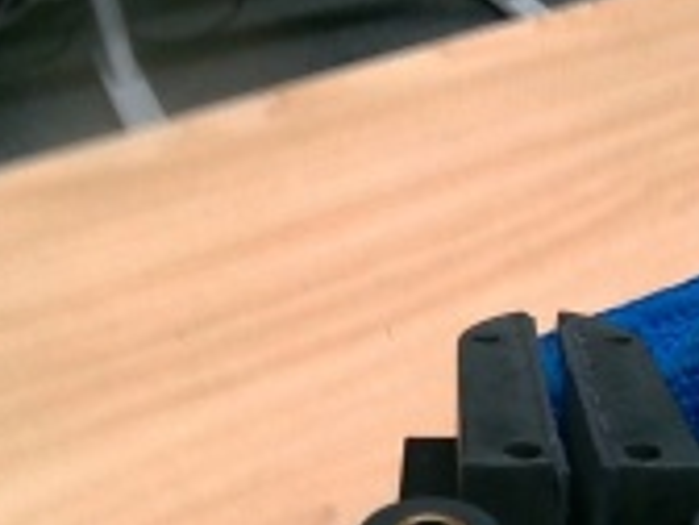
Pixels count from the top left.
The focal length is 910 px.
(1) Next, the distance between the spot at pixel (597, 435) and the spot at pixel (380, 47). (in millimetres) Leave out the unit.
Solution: 1646
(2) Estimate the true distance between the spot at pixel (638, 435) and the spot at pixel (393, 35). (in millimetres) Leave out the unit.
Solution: 1687
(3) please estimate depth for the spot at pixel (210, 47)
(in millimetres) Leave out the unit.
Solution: 1698
